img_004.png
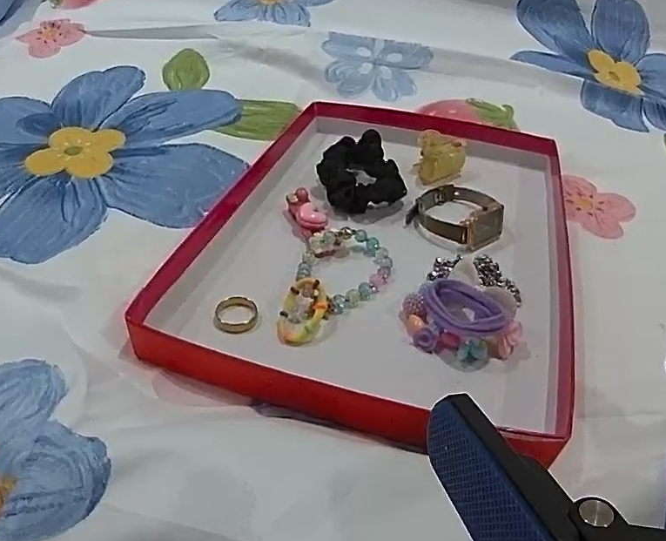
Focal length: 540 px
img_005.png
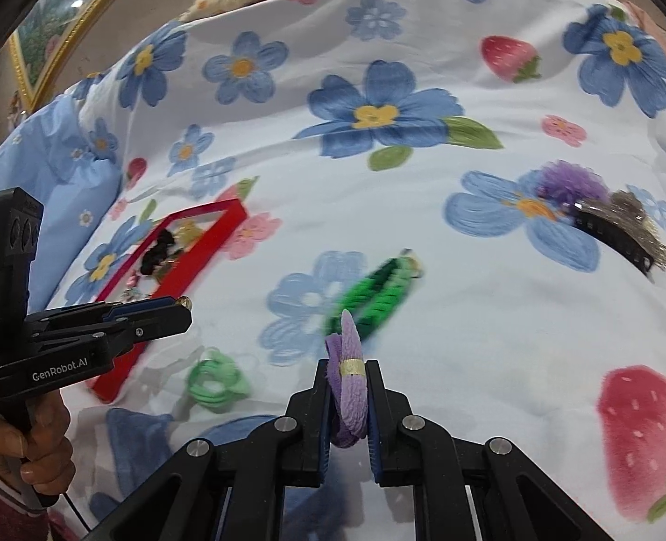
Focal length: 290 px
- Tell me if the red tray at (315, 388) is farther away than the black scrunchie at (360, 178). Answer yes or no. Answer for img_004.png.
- No
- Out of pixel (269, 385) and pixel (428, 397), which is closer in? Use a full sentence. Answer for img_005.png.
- Out of pixel (269, 385) and pixel (428, 397), closest to the camera is pixel (428, 397).
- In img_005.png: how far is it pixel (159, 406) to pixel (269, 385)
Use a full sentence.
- Pixel (159, 406) and pixel (269, 385) are 10.2 centimetres apart.
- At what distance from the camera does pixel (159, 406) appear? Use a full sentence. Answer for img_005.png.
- The distance between the lens and pixel (159, 406) is 18.0 centimetres.
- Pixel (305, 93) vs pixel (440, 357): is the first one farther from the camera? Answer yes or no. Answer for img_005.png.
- Yes
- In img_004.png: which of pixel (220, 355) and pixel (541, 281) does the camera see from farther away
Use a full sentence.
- Comparing how far pixel (220, 355) and pixel (541, 281) are from the camera, the farther is pixel (541, 281).
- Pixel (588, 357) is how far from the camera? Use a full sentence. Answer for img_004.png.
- Pixel (588, 357) lies at roughly 26.8 centimetres from the camera.
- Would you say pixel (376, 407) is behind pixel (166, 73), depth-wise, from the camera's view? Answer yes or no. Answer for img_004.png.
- No
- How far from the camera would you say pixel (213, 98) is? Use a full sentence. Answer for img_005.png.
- The camera is separated from pixel (213, 98) by 49.8 centimetres.
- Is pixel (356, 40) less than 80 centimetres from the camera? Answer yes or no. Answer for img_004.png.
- Yes
